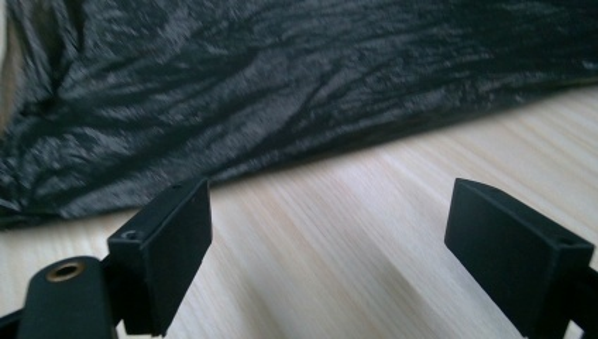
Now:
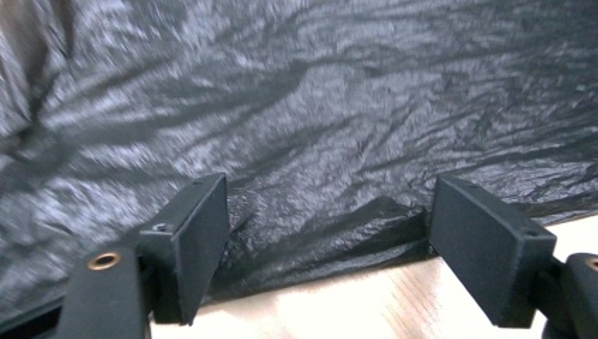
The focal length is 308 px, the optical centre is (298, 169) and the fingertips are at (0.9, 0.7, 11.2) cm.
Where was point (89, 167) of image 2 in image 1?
[98, 120]
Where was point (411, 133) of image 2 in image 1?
[333, 88]
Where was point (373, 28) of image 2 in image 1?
[309, 23]
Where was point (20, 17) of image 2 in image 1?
[45, 22]
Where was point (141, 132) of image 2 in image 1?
[136, 98]
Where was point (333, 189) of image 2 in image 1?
[276, 125]
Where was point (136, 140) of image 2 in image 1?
[132, 102]
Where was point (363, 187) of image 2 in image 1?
[297, 122]
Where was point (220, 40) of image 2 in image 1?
[194, 36]
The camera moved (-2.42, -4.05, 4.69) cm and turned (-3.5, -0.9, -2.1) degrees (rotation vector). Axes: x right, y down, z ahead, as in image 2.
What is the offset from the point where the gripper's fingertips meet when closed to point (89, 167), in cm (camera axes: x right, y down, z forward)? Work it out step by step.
Same point in image 1: (98, 120)
Lens distortion: small
Without the rotation = (98, 120) rotated by (3.5, 0.9, 2.1) degrees = (105, 94)
Parallax in y = 94 - 167 = -73 px
Pixels from centre = 94 - 169 = -75 px
Depth = (focal length * move down - pixels from centre * move ahead) / parallax = (308 * (-4.05) - (-75) * 4.69) / (-73) = (-1247.4 - (-351.75)) / (-73) = -895.65 / (-73) = 12.3 cm
Right of the camera = (x - centre x) * depth / focal length = (89 - 298) * 12.3 / 308 = -8.3 cm
Down from the camera = (y - centre y) * depth / focal length = (167 - 169) * 12.3 / 308 = -0.1 cm
From the fingertips = (right, down, depth) - fingertips = (-8.3, -0.1, 12.3) - (0.9, 0.7, 11.2) = (-9.2, -0.8, 1.1) cm
Between the fingers? no
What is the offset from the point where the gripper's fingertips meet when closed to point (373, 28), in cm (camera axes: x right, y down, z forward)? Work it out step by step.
Same point in image 1: (309, 23)
Lens distortion: small
Without the rotation = (309, 23) rotated by (3.5, 0.9, 2.1) degrees = (320, 0)
Parallax in x = 320 - 373 = -53 px
Pixels from centre = 320 - 298 = 22 px
Depth = (focal length * move right - pixels from centre * move ahead) / parallax = (308 * (-2.42) - 22 * 4.69) / (-53) = (-745.36 - 103.18) / (-53) = -848.54 / (-53) = 16.0 cm
Right of the camera = (x - centre x) * depth / focal length = (373 - 298) * 16.0 / 308 = 3.9 cm
Down from the camera = (y - centre y) * depth / focal length = (28 - 169) * 16.0 / 308 = -7.3 cm
From the fingertips = (right, down, depth) - fingertips = (3.9, -7.3, 16.0) - (0.9, 0.7, 11.2) = (3.0, -8.0, 4.8) cm
Between the fingers? no
